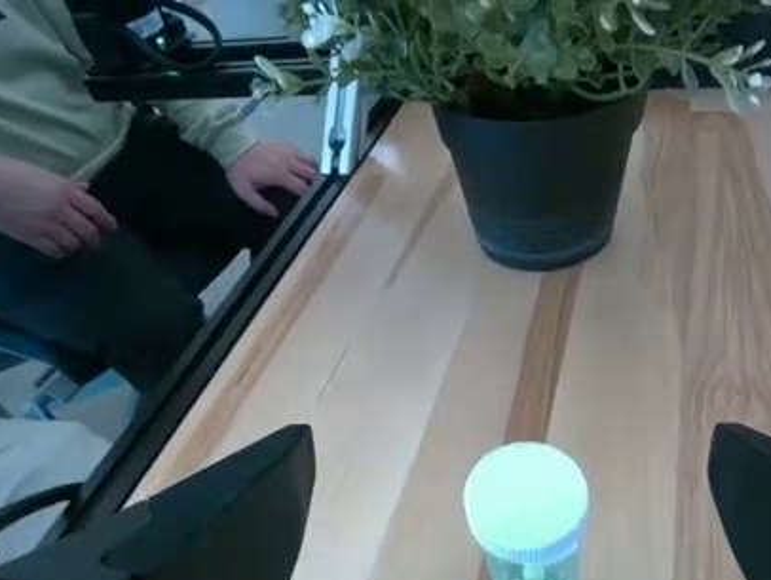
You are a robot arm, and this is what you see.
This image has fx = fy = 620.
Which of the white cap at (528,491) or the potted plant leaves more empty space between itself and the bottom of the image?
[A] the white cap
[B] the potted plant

[B]

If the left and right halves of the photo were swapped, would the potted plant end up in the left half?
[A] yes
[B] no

[A]

